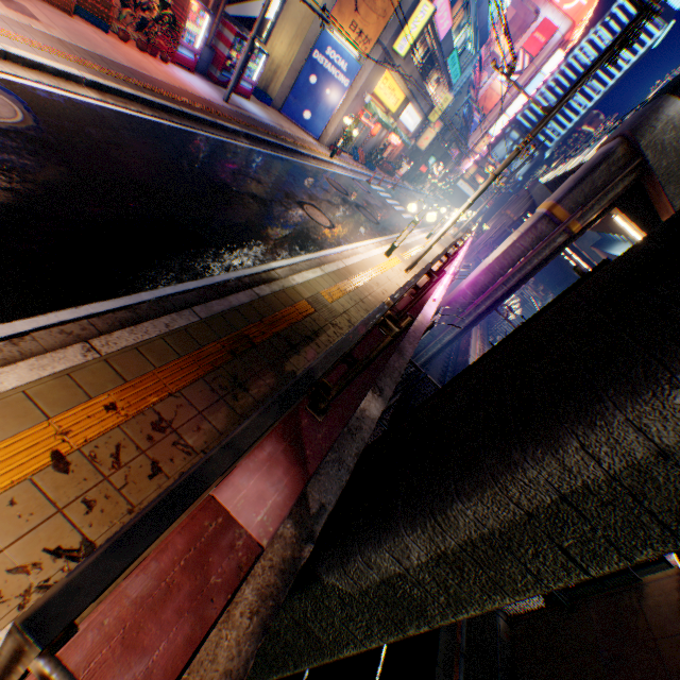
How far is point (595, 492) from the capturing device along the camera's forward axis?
9.20ft

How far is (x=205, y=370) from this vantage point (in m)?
4.06

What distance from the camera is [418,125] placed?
31.5 metres

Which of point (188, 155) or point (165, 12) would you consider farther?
point (165, 12)

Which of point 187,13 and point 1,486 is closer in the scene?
point 1,486

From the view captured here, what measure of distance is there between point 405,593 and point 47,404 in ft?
13.8

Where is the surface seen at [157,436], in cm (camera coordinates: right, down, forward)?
(-172, 91, 321)

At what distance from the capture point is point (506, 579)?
3.41 metres

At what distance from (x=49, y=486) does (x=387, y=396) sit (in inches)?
171

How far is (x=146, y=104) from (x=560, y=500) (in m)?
11.7

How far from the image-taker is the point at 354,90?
19.4 meters

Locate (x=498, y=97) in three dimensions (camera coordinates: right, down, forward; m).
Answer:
(25.67, -39.23, 54.94)

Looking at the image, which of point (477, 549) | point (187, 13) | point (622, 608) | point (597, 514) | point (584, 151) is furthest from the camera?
point (584, 151)

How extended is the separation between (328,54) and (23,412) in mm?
21732

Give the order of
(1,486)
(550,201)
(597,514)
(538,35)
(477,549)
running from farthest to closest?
1. (538,35)
2. (550,201)
3. (477,549)
4. (597,514)
5. (1,486)

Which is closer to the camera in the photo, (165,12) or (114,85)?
(114,85)

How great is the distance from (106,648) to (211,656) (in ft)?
3.59

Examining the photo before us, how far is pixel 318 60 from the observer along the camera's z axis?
1784 centimetres

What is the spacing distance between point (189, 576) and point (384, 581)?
3.10m

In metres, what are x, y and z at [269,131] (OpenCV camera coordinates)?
(-3.06, -9.04, 14.73)

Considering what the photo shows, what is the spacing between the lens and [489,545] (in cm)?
336

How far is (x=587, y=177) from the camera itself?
42.1 feet

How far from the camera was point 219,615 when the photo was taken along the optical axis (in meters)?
1.77
